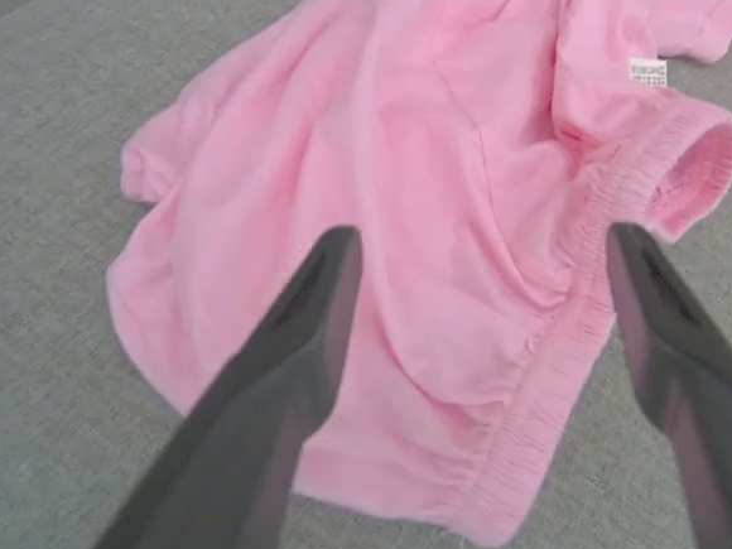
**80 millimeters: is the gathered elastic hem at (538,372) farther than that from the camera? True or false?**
true

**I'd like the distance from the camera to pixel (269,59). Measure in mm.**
Maybe 211 millimeters.

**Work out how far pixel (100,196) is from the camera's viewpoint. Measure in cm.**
Its depth is about 22.1 centimeters.

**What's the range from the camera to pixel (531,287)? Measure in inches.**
The camera is 7.9 inches from pixel (531,287).

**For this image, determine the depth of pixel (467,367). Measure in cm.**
18.1 centimeters from the camera.

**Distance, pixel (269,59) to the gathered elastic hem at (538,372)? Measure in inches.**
Looks like 5.3 inches.

